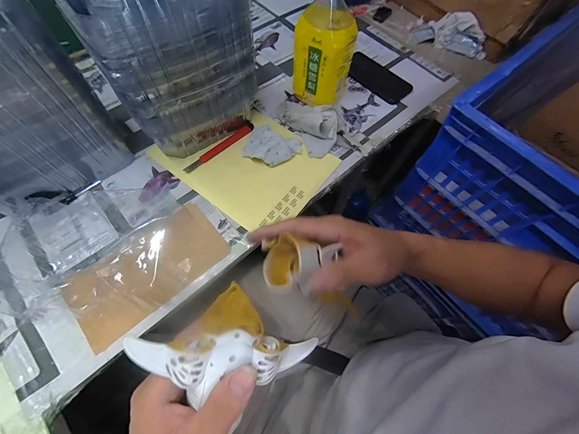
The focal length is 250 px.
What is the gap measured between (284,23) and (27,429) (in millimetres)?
852

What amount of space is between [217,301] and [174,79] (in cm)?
28.7

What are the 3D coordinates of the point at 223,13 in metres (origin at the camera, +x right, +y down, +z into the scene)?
(-0.081, -0.248, 0.304)

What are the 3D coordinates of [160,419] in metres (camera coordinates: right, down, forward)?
(-0.094, 0.147, 0.181)

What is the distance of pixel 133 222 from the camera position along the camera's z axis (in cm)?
38.7

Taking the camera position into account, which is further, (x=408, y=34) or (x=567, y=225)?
(x=408, y=34)

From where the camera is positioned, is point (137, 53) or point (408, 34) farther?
point (408, 34)

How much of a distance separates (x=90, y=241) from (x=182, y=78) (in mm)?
270

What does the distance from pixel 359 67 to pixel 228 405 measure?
64.3 cm

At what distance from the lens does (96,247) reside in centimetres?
36.4

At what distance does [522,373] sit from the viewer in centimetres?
19.9

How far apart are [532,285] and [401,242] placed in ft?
0.64

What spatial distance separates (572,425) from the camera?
156 mm

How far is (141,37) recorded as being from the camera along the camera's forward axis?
28.3 cm

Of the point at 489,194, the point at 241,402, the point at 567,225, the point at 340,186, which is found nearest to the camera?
the point at 241,402

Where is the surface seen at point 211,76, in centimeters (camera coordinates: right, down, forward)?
(-11.0, -19.9, 35.2)

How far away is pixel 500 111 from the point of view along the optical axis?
83.6cm

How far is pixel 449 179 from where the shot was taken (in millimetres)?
510

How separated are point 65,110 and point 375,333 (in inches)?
22.07

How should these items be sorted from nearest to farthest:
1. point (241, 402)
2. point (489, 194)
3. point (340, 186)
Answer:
point (241, 402) → point (489, 194) → point (340, 186)

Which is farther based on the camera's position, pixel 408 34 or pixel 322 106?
pixel 408 34

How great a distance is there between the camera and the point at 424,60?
23.67 inches

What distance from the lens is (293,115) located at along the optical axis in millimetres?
471
